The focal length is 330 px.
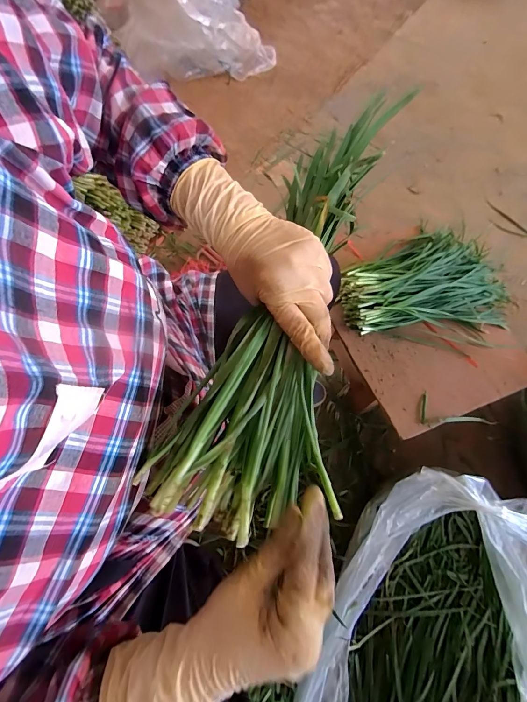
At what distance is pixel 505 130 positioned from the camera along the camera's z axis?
1473 millimetres

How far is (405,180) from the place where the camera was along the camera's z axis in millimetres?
1231

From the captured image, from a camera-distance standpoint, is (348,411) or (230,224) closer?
(230,224)

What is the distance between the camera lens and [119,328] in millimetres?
222

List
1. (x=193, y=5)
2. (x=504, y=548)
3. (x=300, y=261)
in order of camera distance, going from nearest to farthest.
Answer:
(x=300, y=261), (x=504, y=548), (x=193, y=5)

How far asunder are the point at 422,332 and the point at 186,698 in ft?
2.06

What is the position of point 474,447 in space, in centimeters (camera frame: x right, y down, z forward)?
(53.5, 24.5, 83.3)

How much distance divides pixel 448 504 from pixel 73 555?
1.837 feet

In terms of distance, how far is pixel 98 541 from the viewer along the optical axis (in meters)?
0.22

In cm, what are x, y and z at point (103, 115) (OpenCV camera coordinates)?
(-13.5, -20.0, 27.9)

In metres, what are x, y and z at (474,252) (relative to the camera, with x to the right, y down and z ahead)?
(0.475, -0.222, 0.740)

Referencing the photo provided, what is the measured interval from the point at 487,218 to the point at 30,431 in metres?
1.47

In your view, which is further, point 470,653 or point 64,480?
point 470,653

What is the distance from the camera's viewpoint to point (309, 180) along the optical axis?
1.147 feet

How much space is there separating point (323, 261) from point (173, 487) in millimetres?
211

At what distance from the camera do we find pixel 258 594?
0.723 ft

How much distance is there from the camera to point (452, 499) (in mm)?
538

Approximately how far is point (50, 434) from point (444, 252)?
2.500 feet

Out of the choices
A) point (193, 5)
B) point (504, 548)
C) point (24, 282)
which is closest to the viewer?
point (24, 282)

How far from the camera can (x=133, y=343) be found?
0.23 meters

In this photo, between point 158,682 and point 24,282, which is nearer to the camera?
point 24,282

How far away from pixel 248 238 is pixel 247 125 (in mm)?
1389

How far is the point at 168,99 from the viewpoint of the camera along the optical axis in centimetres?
28.7
